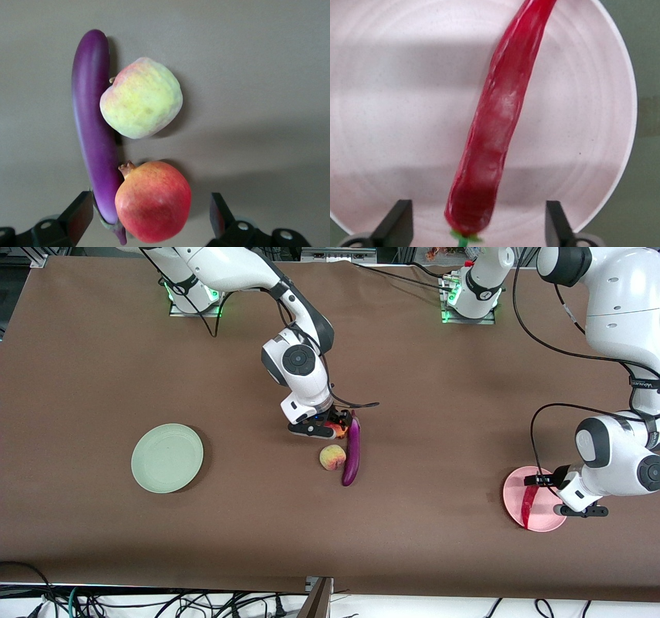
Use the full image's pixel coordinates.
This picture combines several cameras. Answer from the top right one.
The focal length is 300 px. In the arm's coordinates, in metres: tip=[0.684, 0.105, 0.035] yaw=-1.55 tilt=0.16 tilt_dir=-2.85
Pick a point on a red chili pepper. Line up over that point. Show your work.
Red chili pepper: at (503, 104)
Spot straight below the gripper: (479, 196)
Offset right in the image ~ 0.015 m
Offset up in the image ~ 0.056 m
Image right, in the arm's axes = (cos(yaw), sin(yaw)) = (cos(-1.55), sin(-1.55)) = (0.021, -1.000)
Image up, in the arm's axes = (-sin(yaw), cos(yaw)) = (1.000, 0.021)
Move = offset right * image right + offset up * image up = 0.015 * (0.021, -1.000) + 0.056 * (1.000, 0.021) = (0.056, -0.014) m
Target = tip + move = (0.684, 0.105) + (0.056, -0.014) = (0.740, 0.091) m
Distance to move = sqrt(0.056**2 + (-0.014)**2) = 0.058 m
Lined up already (within 0.02 m)? 0.058 >= 0.02, so no
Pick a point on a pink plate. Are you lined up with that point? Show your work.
Pink plate: at (365, 104)
Spot straight below the gripper: (479, 196)
Offset right in the image ~ -0.069 m
Offset up in the image ~ 0.055 m
Image right, in the arm's axes = (cos(yaw), sin(yaw)) = (cos(-1.55), sin(-1.55)) = (0.021, -1.000)
Image up, in the arm's axes = (-sin(yaw), cos(yaw)) = (1.000, 0.021)
Move = offset right * image right + offset up * image up = -0.069 * (0.021, -1.000) + 0.055 * (1.000, 0.021) = (0.054, 0.070) m
Target = tip + move = (0.684, 0.105) + (0.054, 0.070) = (0.738, 0.175) m
Distance to move = sqrt(0.054**2 + 0.070**2) = 0.088 m
Lined up (within 0.02 m)? 0.088 >= 0.02, so no
